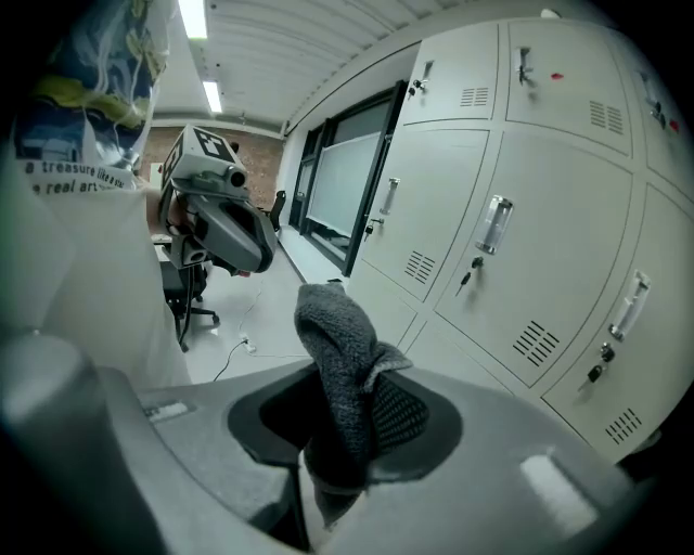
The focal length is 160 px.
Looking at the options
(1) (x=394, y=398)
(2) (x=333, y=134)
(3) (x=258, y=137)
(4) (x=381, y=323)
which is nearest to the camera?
(1) (x=394, y=398)

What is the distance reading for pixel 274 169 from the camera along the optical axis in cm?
366.3

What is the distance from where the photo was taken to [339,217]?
7.039 feet

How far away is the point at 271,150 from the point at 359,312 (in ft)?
16.868

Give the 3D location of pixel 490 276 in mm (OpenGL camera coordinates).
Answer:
(267, 1, -249)

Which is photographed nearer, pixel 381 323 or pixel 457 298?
pixel 457 298

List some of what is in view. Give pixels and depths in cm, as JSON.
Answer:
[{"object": "grey cloth", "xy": [339, 347], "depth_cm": 8.7}]

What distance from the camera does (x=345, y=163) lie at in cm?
201.2

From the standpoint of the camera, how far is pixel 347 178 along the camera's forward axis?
197.3cm

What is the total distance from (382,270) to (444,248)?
19.4 cm

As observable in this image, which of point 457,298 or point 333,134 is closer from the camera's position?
point 457,298

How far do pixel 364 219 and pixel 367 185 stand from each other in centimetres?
34.6

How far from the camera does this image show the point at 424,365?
14.23 inches

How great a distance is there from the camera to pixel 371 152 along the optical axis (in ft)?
5.240

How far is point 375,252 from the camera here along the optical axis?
0.501 m

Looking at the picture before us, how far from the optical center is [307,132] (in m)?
3.012

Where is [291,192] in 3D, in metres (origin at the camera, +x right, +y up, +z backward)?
(-1.315, 1.985, -3.462)

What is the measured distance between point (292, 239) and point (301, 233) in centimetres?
25.4
